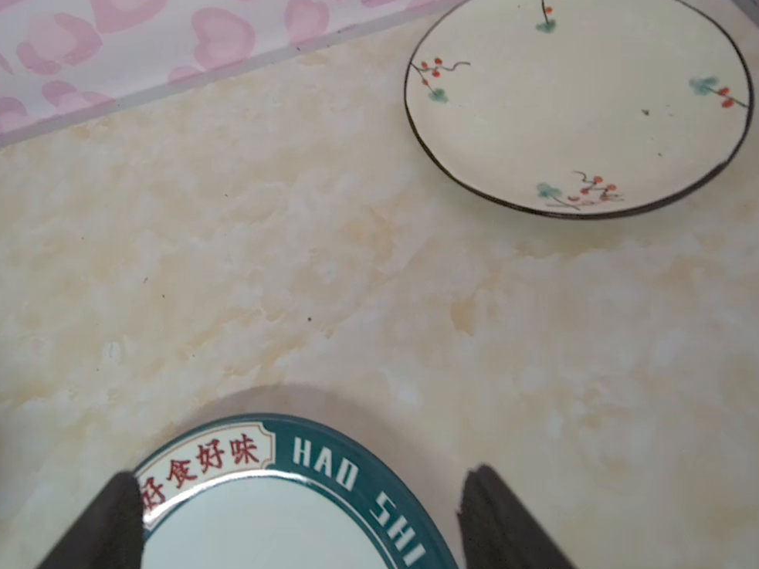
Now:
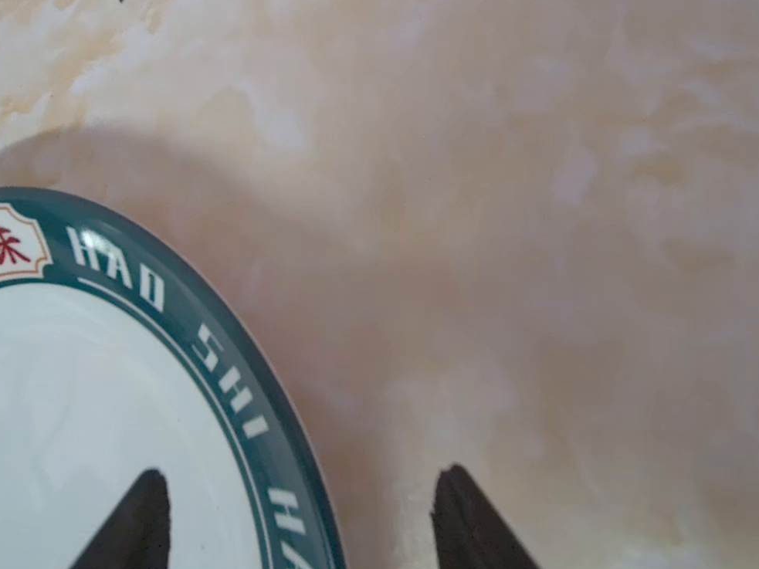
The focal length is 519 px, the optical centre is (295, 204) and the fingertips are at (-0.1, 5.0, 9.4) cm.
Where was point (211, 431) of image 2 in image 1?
[377, 568]
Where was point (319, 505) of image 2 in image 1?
out of view
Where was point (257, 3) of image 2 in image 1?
[388, 329]
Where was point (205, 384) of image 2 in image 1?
[376, 535]
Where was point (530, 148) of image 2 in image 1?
[532, 409]
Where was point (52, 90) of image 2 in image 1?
[262, 364]
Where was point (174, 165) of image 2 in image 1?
[343, 410]
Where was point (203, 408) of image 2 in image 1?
[372, 553]
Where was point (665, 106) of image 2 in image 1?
[587, 393]
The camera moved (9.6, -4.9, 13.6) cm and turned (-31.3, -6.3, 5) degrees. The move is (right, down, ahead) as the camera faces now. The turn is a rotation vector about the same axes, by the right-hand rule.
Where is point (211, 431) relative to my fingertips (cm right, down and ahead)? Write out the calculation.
Match in image 1: (377, 568)
Lens distortion: small
Corrected for the turn = (377, 568) rotated by (31.3, 6.3, -5) degrees = (433, 233)
Shift in x = 433 - 211 = 222 px
Pixels from centre = 433 - 295 = 138 px
Depth = (focal length * move right - pixels from centre * move ahead) / shift = (519 * 9.6 - 138 * 13.6) / 222 = (4982.4 - 1876.8) / 222 = 3105.6 / 222 = 14.0 cm
Right of the camera: about -2.3 cm
Down from the camera: about 5.7 cm
Offset = (right, down, depth) - fingertips = (-2.3, 5.7, 14.0) - (-0.1, 5.0, 9.4) = (-2.2, 0.7, 4.6) cm
Between the fingers? no
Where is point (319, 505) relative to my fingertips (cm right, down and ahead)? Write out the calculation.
Match in image 1: out of view, so can't triangulate
Depth: about 11.2 cm
Right of the camera: about 0.5 cm
Down from the camera: about 6.1 cm
Offset = (right, down, depth) - fingertips = (0.5, 6.1, 11.2) - (-0.1, 5.0, 9.4) = (0.6, 1.1, 1.8) cm
Between the fingers? maybe
